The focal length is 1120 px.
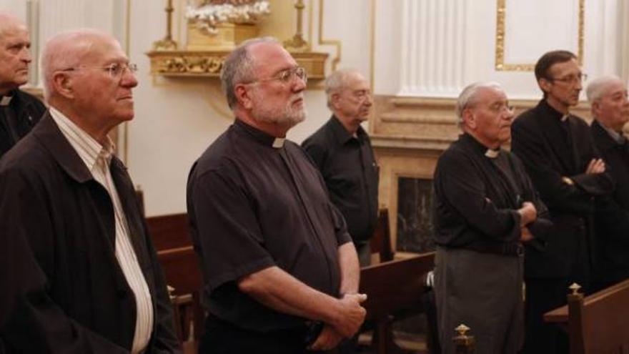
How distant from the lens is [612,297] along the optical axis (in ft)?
14.0

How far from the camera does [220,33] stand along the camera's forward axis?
8.67m

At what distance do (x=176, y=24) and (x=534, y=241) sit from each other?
4741 mm

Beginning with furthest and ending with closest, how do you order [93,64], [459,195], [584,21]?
[584,21] > [459,195] > [93,64]

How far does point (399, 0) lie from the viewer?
806 cm

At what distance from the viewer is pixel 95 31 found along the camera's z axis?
3.13 meters

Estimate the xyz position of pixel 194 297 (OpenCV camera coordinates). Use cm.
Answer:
(-58, 59, 547)

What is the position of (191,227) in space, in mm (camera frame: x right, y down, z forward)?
(-411, 170, 3758)

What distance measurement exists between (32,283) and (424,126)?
5.33 meters

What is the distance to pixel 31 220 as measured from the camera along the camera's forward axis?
285cm

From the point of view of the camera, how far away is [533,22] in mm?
7559

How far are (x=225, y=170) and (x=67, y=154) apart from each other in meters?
0.75

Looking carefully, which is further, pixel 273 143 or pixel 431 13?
pixel 431 13

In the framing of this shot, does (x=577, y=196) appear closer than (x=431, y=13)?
Yes

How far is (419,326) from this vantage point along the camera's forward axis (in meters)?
7.67

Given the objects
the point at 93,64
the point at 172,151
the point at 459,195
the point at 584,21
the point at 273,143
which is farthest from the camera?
the point at 172,151

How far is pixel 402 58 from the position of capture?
7973 mm

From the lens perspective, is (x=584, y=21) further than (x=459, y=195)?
Yes

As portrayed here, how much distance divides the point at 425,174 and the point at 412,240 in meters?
0.47

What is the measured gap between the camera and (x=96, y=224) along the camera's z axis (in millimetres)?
2938

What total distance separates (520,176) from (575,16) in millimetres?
2510

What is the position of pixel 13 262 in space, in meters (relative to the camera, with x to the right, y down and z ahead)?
(-0.75, 0.21, 2.79)

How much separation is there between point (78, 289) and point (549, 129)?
141 inches
